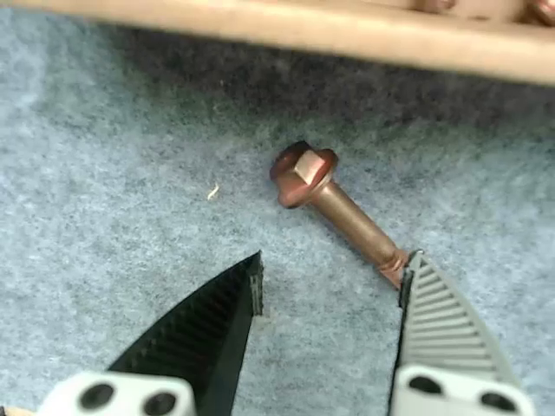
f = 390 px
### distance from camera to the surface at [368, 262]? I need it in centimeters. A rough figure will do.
13 cm

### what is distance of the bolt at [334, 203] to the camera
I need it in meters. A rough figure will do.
0.11 m

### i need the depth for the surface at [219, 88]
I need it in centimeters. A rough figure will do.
10 cm

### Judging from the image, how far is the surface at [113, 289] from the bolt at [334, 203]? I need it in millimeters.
90 mm

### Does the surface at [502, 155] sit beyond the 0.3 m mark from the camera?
No

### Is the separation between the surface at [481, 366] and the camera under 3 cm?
No

